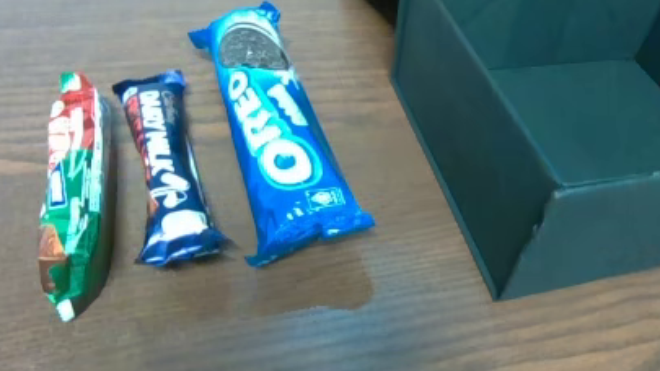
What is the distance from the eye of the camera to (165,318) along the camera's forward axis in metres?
0.236

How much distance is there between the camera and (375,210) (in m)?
0.282

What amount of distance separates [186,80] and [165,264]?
0.468 ft

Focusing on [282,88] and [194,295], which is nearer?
[194,295]

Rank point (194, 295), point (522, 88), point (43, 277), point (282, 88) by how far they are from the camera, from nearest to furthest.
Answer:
point (43, 277), point (194, 295), point (282, 88), point (522, 88)

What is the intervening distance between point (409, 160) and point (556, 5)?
0.148 metres

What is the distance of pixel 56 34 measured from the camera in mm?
382

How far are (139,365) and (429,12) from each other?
0.717 feet

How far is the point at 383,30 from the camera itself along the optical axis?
1.334 ft

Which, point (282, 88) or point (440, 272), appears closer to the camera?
point (440, 272)

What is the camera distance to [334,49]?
384mm

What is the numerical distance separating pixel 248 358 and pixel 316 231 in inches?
2.43

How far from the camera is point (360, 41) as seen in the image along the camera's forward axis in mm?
394

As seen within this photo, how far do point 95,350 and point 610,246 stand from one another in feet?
0.746

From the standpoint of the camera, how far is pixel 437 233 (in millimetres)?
272

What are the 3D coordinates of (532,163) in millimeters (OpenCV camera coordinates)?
(79, -9, 200)

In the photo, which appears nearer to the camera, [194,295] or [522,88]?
[194,295]

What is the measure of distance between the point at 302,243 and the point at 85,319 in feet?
0.320

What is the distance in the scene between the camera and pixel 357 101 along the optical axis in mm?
346

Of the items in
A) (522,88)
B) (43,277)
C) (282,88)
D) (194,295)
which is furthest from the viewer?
(522,88)

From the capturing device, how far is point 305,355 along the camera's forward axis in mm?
224

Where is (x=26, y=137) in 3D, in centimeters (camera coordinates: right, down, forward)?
(-16.5, -2.5, 31.2)

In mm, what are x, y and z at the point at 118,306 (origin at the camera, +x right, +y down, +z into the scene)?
(-92, 54, 240)
